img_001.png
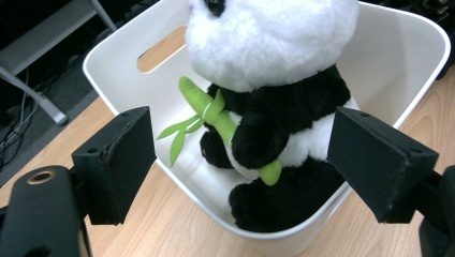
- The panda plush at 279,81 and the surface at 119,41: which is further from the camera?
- My answer is the surface at 119,41.
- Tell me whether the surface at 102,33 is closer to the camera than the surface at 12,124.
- no
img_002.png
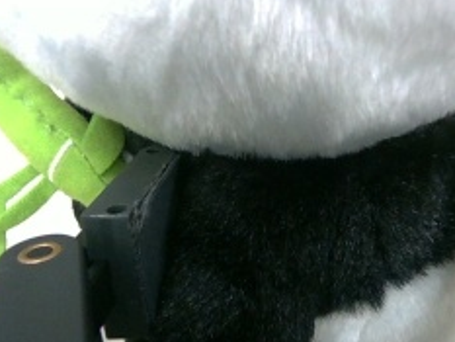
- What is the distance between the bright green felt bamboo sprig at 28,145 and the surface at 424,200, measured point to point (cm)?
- Approximately 9.1 cm.
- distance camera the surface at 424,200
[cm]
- 7.7 cm from the camera.
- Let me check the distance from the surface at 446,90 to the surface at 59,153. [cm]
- approx 8.7 cm
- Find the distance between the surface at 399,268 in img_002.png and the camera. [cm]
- 7.5 cm or so.
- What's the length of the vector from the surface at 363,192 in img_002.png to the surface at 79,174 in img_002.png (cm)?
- They're about 6.7 cm apart.
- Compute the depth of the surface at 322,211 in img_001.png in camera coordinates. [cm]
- About 9.7 cm.
